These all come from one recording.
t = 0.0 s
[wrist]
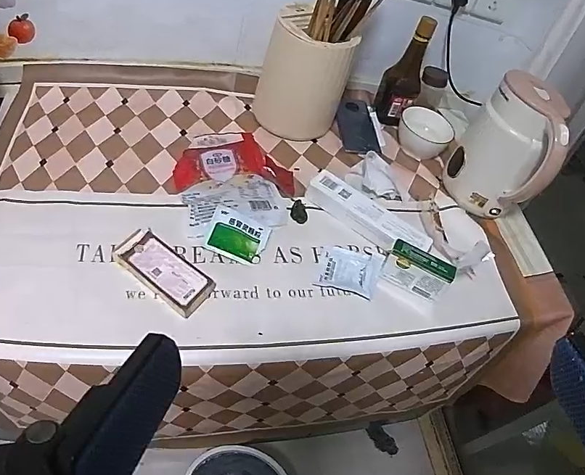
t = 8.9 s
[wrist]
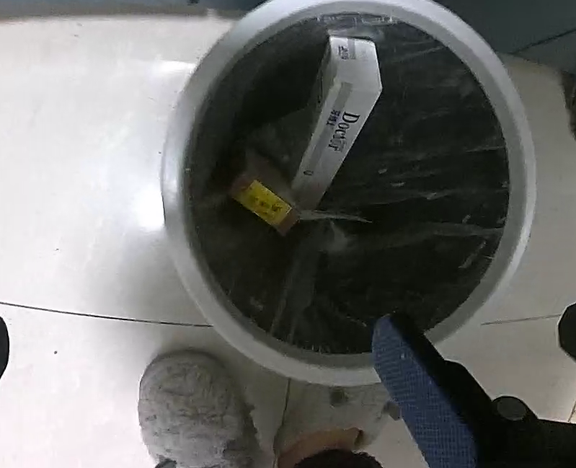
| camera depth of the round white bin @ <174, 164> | 0.26 metres. |
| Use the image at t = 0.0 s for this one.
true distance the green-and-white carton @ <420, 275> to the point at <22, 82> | 0.83 metres. |
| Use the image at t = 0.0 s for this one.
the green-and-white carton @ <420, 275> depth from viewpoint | 0.61 metres. |
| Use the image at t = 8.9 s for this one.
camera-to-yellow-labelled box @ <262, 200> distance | 0.38 metres. |
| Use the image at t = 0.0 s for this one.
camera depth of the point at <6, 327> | 0.47 metres. |
